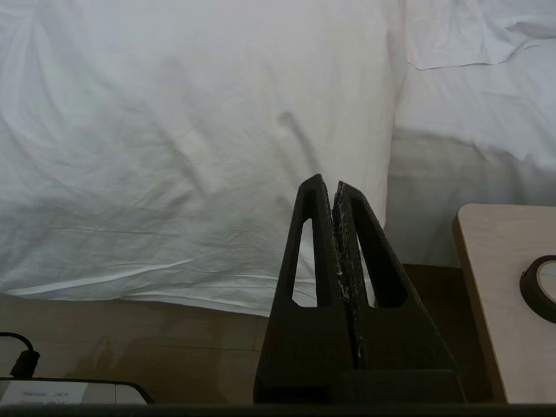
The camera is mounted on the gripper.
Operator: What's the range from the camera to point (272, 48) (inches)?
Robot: About 12.0 inches from the camera.
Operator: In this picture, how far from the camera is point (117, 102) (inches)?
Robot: Estimated at 12.4 inches.
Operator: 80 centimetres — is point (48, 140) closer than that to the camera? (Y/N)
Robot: Y
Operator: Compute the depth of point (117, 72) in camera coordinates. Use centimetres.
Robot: I'd say 31.3 centimetres.
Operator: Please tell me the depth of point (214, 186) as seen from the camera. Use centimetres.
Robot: 32.2 centimetres or so.
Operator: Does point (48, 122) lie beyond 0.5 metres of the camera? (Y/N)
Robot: N
